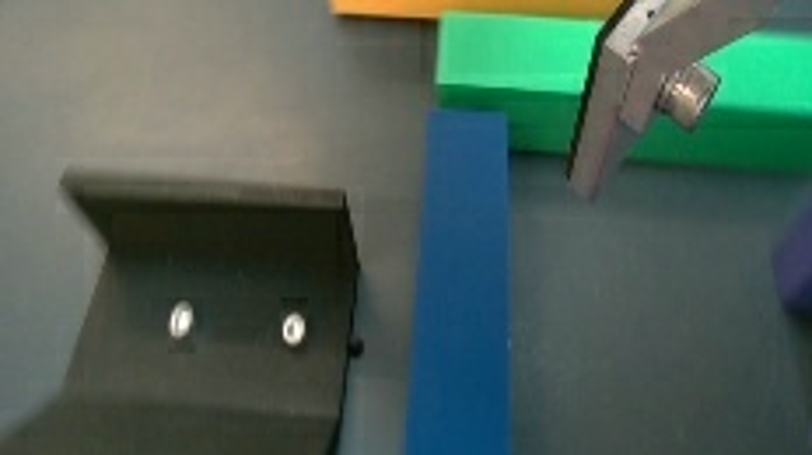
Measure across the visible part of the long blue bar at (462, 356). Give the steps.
Real size ≈ 3.5 cm
Edge pixels: (414, 356), (509, 356)
Size in the image = 509 - 414 = 95 px
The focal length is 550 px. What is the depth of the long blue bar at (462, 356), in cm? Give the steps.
Depth = focal length * real size / size in the image = 550 * 3.5 / 95 = 20.3 cm
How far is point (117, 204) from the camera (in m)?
0.23
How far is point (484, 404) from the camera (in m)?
0.20
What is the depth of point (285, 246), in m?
0.24
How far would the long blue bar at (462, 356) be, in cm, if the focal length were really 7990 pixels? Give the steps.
Depth = focal length * real size / size in the image = 7990 * 3.5 / 95 = 294.4 cm
